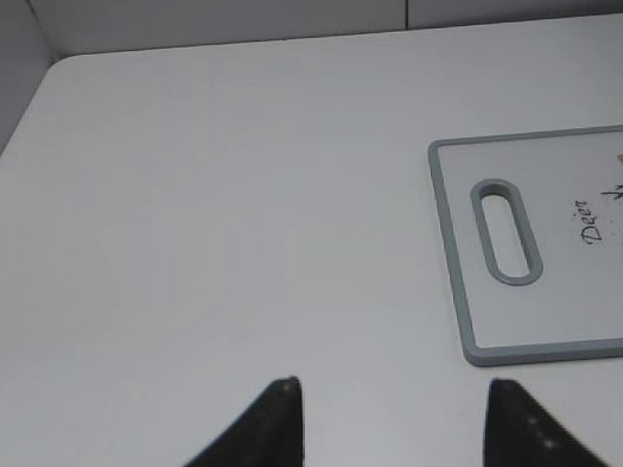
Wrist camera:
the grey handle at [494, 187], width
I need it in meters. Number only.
0.040
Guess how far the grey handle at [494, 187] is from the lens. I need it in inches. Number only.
18.9
